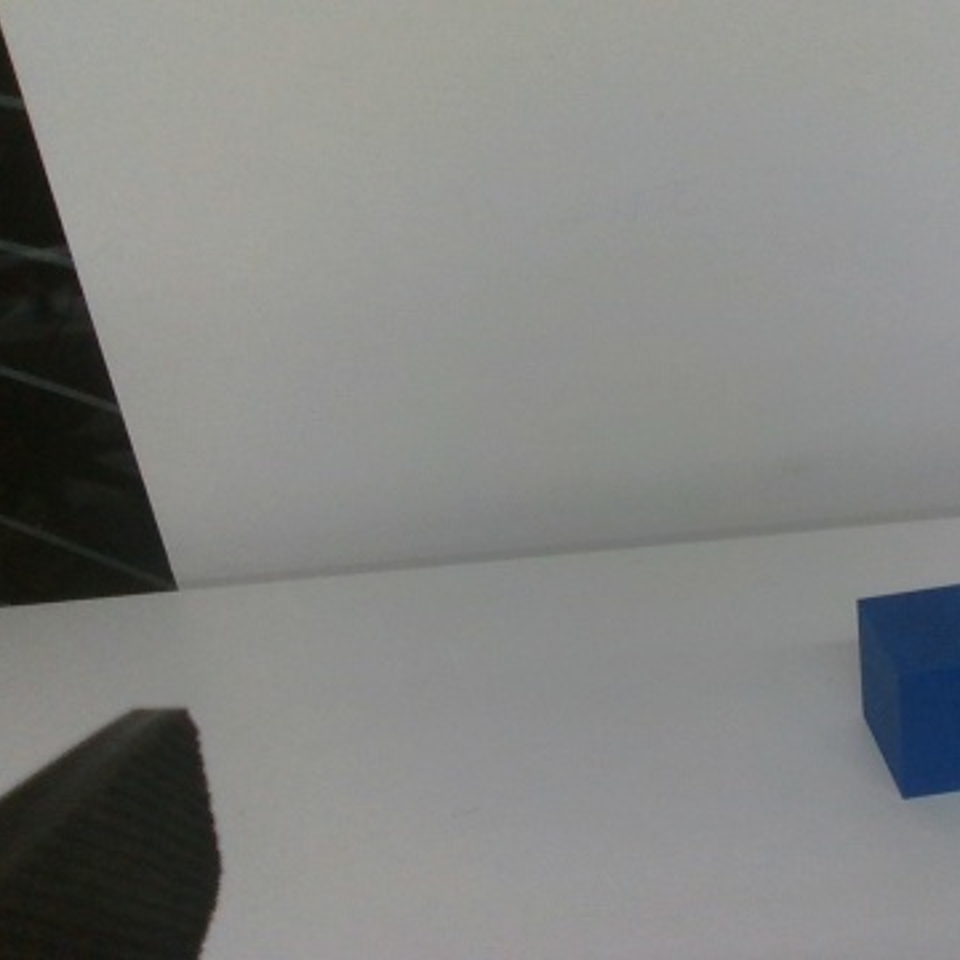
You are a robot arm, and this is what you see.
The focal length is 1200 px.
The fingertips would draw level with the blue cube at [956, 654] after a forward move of 24.3 cm.
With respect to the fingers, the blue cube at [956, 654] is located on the right.
